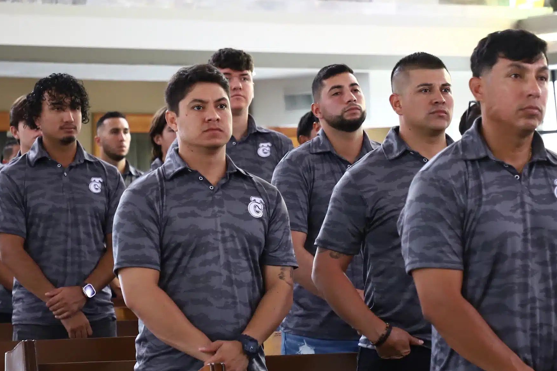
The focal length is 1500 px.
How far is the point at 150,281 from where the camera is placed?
11.4 ft

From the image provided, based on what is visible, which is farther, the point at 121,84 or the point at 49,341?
the point at 121,84

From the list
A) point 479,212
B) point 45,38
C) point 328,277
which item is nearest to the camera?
point 479,212

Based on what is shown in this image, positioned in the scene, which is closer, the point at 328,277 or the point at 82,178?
the point at 328,277

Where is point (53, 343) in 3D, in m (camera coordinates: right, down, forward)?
(-0.65, 0.46, 4.32)

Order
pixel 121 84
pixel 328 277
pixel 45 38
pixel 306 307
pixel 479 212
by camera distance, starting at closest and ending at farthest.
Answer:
pixel 479 212 < pixel 328 277 < pixel 306 307 < pixel 45 38 < pixel 121 84

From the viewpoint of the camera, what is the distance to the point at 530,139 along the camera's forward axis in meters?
3.11

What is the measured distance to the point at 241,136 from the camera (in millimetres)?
5180

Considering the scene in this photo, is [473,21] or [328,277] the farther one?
[473,21]

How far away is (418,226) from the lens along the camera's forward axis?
302 centimetres

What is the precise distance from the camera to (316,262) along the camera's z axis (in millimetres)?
3861

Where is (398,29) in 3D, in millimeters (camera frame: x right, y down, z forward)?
(1041, -1349, 13005)

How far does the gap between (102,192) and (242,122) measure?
0.54 m

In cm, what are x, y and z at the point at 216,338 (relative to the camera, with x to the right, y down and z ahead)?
(-14, 36, 352)

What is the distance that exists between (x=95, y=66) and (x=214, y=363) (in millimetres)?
11084

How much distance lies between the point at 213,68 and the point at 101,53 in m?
8.96

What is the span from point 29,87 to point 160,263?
12336 millimetres

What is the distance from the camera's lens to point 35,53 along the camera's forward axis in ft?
40.7

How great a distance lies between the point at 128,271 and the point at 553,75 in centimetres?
1055

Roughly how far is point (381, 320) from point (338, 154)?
82 cm

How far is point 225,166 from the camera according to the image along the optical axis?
11.9 feet

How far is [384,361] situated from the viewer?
12.5 feet

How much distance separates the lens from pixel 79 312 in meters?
4.79
